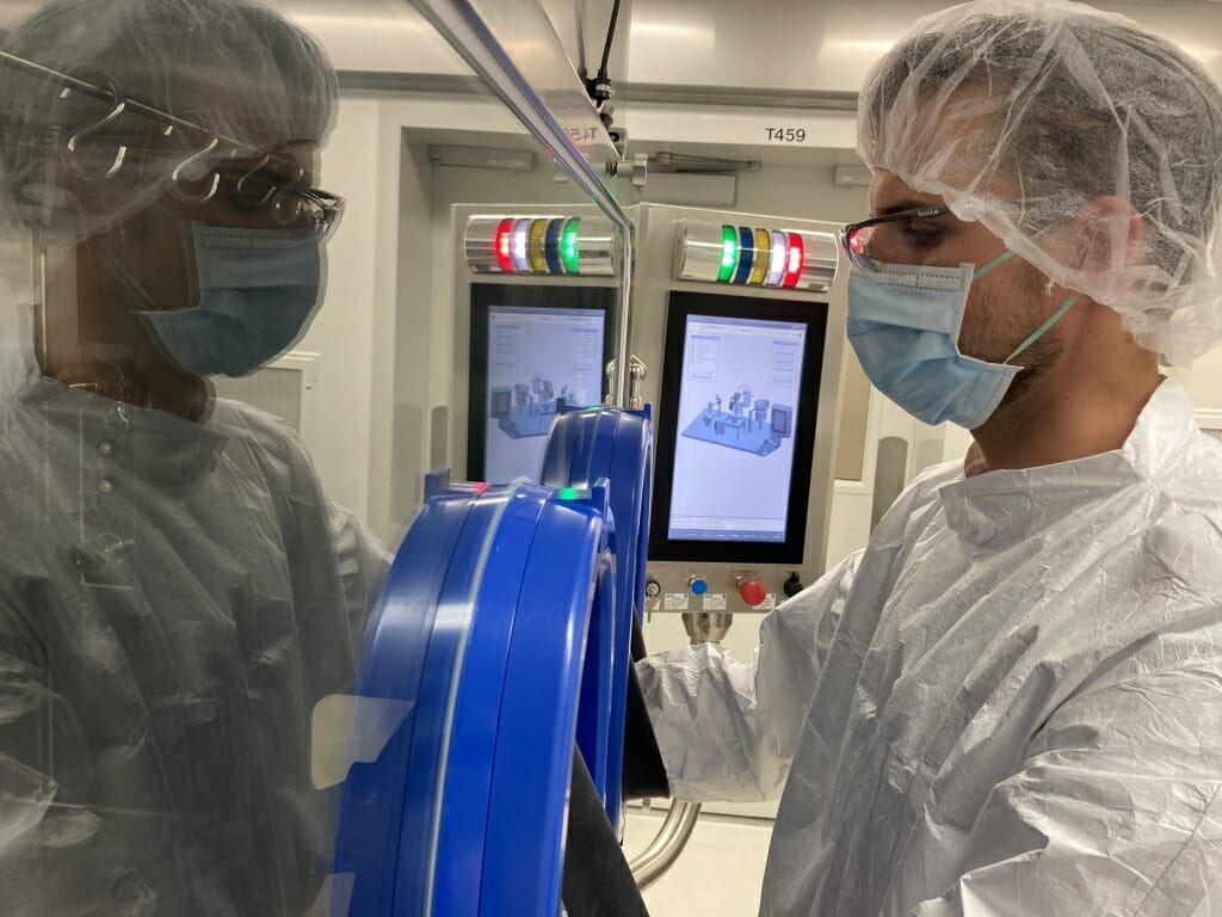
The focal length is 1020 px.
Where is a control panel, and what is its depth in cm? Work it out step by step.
Pixel: (735, 402)
Edges: (735, 215), (735, 611)
Span in the image = 611 - 215 = 396 px
Physical span ≈ 53.1 cm
Distance = focal length · physical span / span in the image = 1020 · 53.1 / 396 = 136.8 cm
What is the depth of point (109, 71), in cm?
30.3
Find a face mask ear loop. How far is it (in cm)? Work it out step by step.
Pixel: (1044, 327)
Edges: (1005, 364), (1079, 296)
Span in the image = √((1079 - 1005)² + (364 - 296)²) = 100 px
Physical span ≈ 7.0 cm
Distance = focal length · physical span / span in the image = 1020 · 7.0 / 100 = 71.4 cm
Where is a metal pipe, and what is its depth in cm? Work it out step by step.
Pixel: (666, 844)
Edges: (637, 886), (695, 802)
Span in the image = √((695 - 637)² + (886 - 802)²) = 102 px
Physical span ≈ 11.1 cm
Distance = focal length · physical span / span in the image = 1020 · 11.1 / 102 = 111.0 cm
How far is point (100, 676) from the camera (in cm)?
31.6
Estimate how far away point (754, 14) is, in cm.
138.0
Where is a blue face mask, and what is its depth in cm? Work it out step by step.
Pixel: (926, 340)
Edges: (851, 271), (998, 404)
Span in the image = √((998 - 851)² + (404 - 271)²) = 198 px
Physical span ≈ 14.6 cm
Distance = focal length · physical span / span in the image = 1020 · 14.6 / 198 = 75.2 cm
